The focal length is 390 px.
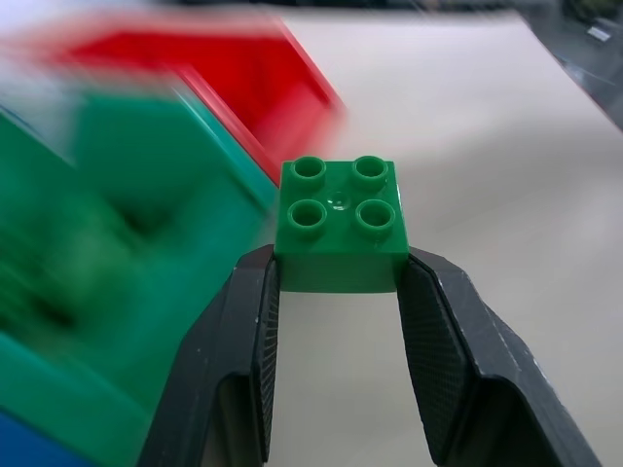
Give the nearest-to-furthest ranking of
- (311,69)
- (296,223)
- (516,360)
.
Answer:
(516,360), (296,223), (311,69)

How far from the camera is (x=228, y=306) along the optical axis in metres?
0.069

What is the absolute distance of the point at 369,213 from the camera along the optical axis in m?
0.098

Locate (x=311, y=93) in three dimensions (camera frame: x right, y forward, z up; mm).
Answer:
(0, 264, 97)

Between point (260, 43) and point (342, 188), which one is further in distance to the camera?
point (260, 43)

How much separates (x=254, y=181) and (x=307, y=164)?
6.3cm

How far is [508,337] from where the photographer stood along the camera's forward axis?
63mm

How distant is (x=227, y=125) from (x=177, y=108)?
0.022m

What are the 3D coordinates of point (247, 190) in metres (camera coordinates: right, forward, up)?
(-0.028, 0.168, 0.020)

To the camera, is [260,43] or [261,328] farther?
[260,43]

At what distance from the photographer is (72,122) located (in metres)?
0.182

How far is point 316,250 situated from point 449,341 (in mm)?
38

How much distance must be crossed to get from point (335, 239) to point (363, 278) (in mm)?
14

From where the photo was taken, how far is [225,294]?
7.3 centimetres

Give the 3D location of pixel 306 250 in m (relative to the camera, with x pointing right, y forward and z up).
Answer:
(-0.001, 0.092, -0.004)

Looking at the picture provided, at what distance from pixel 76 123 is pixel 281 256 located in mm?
149

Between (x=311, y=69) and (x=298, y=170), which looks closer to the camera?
(x=298, y=170)

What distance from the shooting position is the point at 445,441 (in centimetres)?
6.5

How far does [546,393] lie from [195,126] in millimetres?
153

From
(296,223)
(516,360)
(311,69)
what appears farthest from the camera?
(311,69)

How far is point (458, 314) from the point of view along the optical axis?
6.6 centimetres

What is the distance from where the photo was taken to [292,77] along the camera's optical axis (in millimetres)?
265

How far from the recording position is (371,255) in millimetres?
91
